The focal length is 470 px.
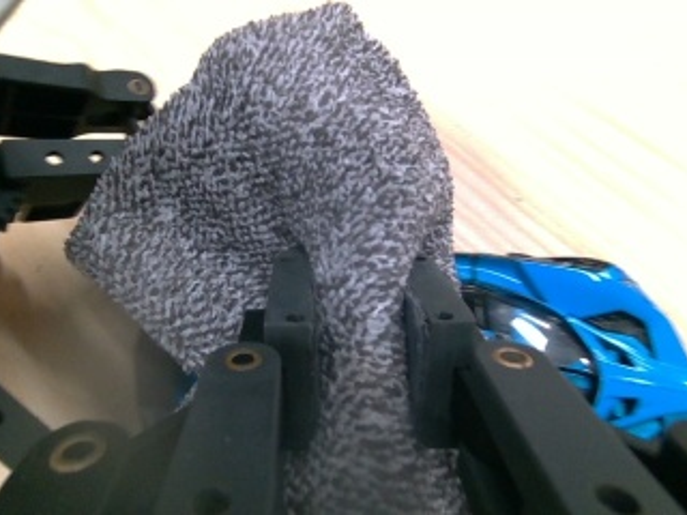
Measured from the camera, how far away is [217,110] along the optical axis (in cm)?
8.6

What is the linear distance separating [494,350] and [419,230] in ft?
0.083

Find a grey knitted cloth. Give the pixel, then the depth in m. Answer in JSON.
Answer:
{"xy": [284, 194], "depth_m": 0.086}

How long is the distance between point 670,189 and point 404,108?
0.425 ft

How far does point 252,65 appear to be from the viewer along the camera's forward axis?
85 millimetres

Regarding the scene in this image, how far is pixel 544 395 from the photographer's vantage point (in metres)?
0.063

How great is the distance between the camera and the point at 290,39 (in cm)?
8.9

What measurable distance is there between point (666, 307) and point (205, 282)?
5.76 inches

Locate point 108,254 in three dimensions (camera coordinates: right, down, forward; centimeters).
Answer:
(-4.7, -0.1, 9.0)

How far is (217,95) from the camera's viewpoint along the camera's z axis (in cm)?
8.6

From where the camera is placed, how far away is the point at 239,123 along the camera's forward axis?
0.279 ft

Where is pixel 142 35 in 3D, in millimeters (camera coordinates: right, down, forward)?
(-95, -105, 212)

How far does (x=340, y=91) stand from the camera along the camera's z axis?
8.7 centimetres

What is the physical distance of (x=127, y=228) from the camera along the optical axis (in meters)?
0.090

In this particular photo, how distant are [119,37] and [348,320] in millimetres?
206

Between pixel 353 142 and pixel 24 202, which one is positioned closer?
pixel 353 142

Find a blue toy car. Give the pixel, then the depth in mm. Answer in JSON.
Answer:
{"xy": [585, 322], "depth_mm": 130}

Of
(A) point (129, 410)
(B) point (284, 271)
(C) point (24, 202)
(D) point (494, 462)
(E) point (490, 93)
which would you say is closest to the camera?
(D) point (494, 462)

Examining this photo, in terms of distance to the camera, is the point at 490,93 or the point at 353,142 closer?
the point at 353,142
